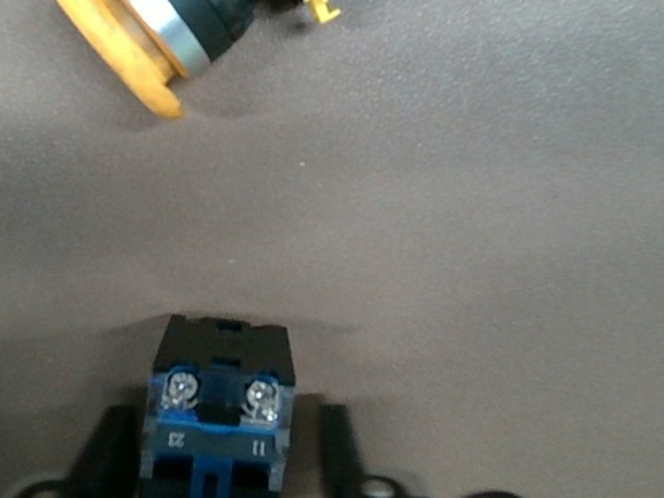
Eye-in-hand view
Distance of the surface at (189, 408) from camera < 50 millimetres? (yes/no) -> no
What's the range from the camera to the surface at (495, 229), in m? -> ~0.159 metres
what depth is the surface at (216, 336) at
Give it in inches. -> ~5.7 inches
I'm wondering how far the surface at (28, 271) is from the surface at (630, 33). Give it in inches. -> ~6.1 inches
